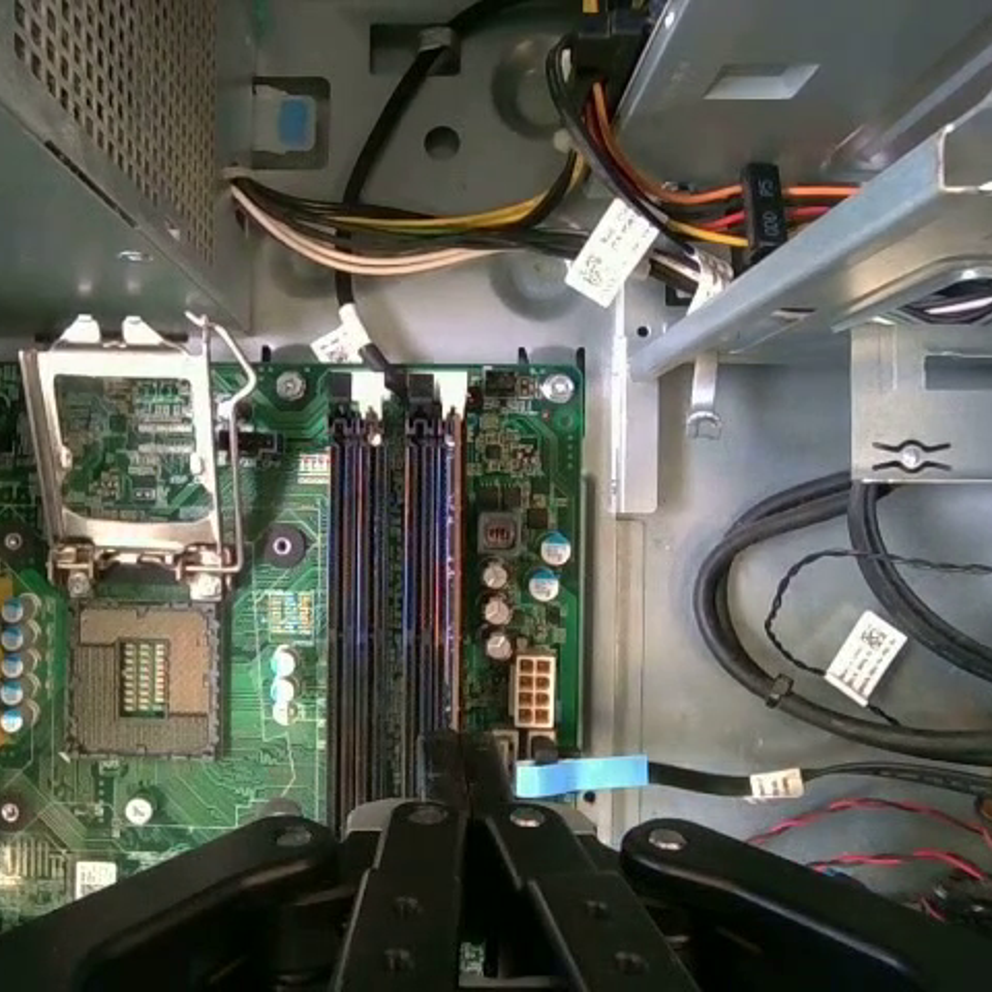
Looking at this photo, which side of the open processor socket holds the white power connector, right or left? Right
Suppose the image is mirrored across its vertical midline. Is the open processor socket then right or left of centre? Right
